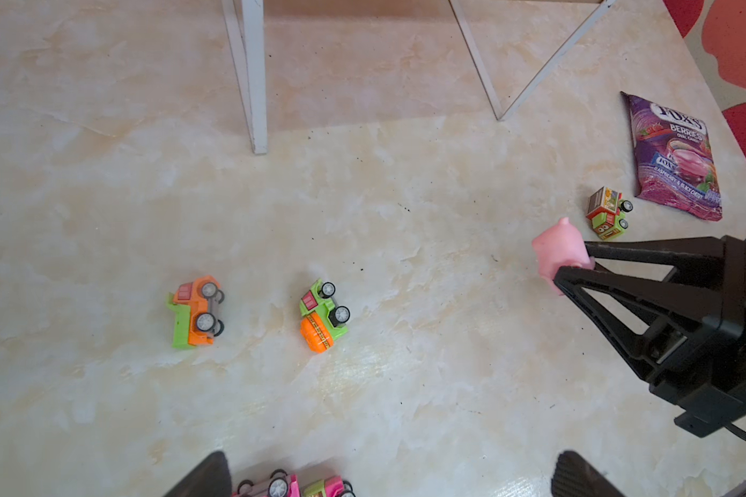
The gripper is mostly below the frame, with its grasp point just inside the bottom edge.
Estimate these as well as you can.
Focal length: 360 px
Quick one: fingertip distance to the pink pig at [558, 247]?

about 7.4 inches

